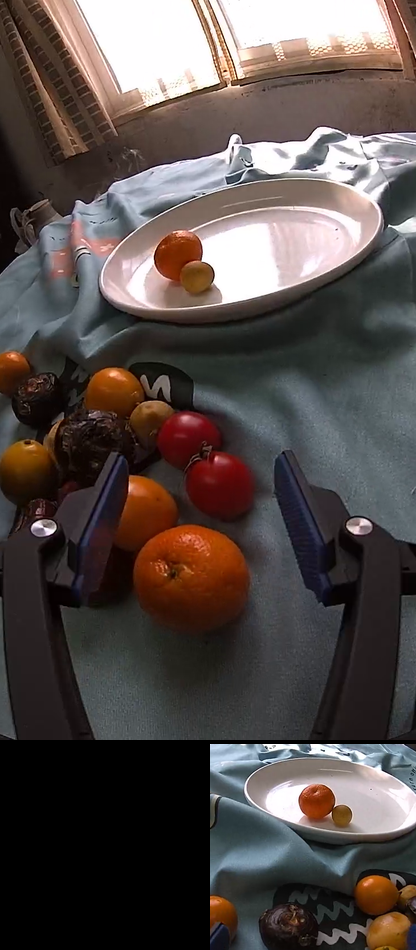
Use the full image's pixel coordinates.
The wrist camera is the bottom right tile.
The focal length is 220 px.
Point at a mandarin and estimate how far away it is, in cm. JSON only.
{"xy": [316, 801], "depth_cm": 26.0}
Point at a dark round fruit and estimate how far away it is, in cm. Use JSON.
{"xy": [289, 931], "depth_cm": 14.7}
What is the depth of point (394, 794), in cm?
34.2
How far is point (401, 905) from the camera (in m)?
0.188
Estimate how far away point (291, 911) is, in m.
0.163
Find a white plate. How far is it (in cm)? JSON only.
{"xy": [389, 834], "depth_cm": 21.8}
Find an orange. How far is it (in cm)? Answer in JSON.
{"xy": [212, 915], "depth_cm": 14.1}
